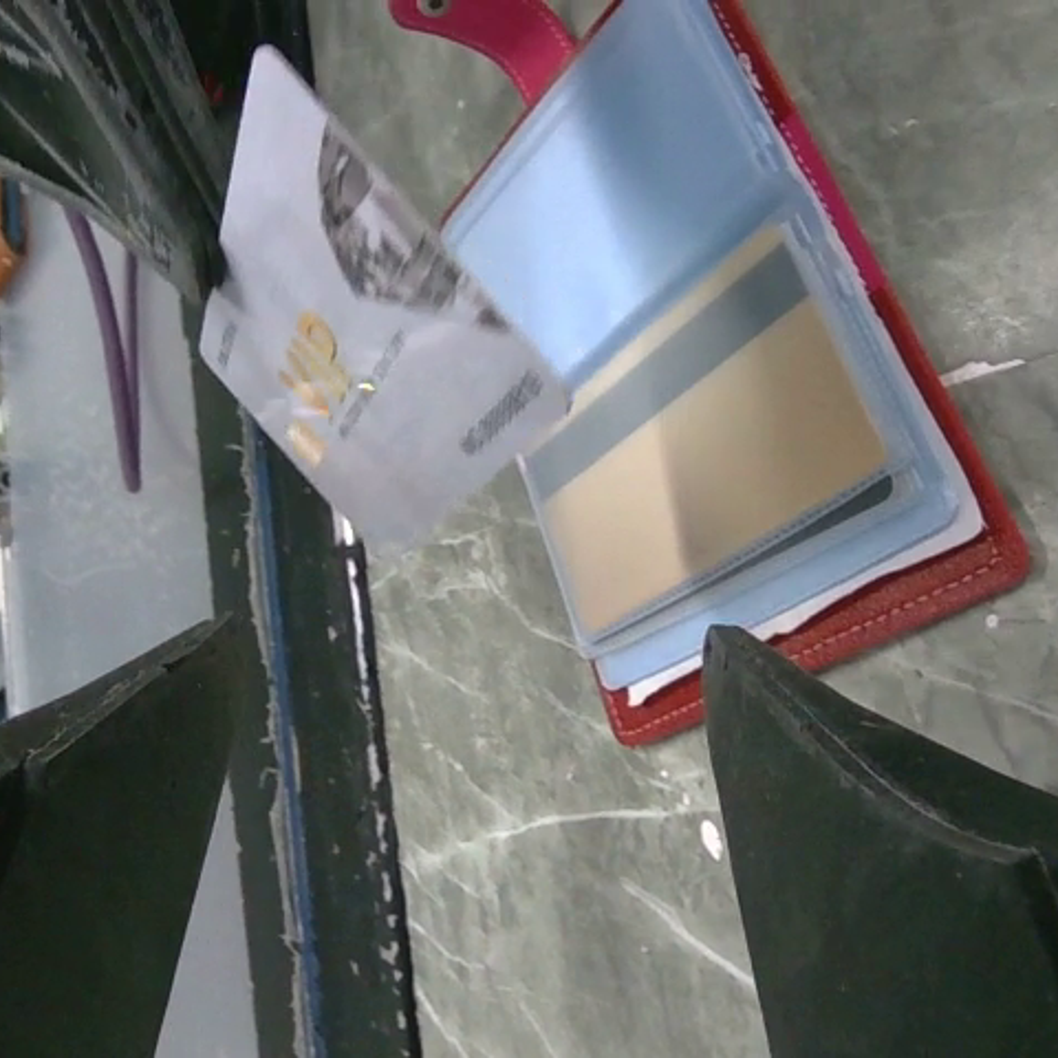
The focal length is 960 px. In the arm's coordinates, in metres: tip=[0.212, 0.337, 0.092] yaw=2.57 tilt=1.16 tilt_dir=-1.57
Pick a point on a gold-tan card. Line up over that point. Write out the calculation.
Gold-tan card: pixel (710, 446)
Where the gripper would land: (776, 616)
Offset right in the image ≈ -0.007 m
Offset up in the image ≈ 0.035 m
Image right, in the arm's axes = (cos(yaw), sin(yaw)) = (cos(2.57), sin(2.57)) = (-0.841, 0.541)
Image up, in the arm's axes = (-sin(yaw), cos(yaw)) = (-0.541, -0.841)
Move = offset right · image right + offset up · image up = -0.007 · (-0.841, 0.541) + 0.035 · (-0.541, -0.841) = (-0.013, -0.033) m
Target = tip + move = (0.212, 0.337) + (-0.013, -0.033) = (0.199, 0.304) m
Distance to move = √((-0.013)² + (-0.033)²) = 0.035 m
Lined up to begin with (within 0.02 m)? 0.035 ≥ 0.02, so no
